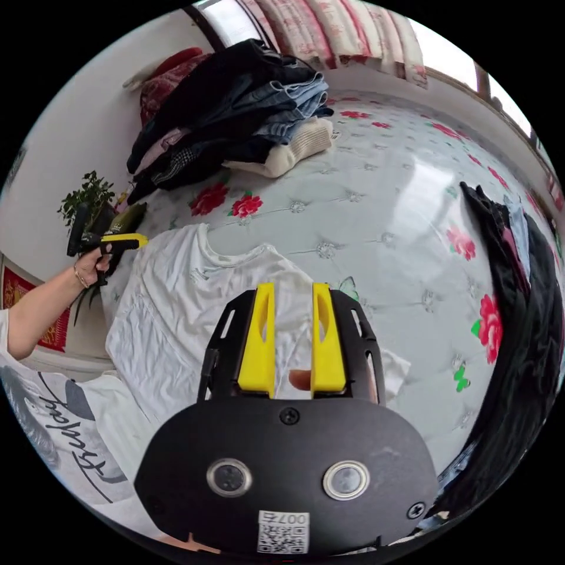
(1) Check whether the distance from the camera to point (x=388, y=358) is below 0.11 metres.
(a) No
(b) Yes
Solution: (a) No
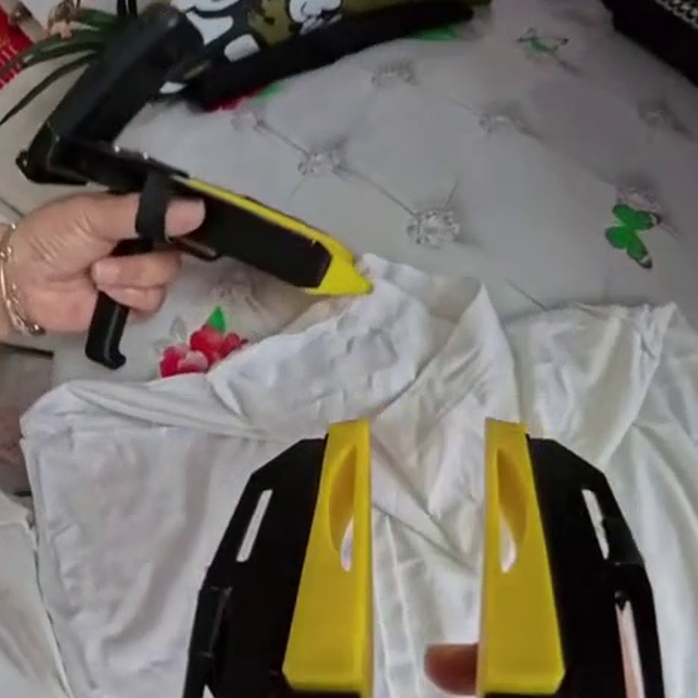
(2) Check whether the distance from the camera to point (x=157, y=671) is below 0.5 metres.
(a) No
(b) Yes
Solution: (b) Yes
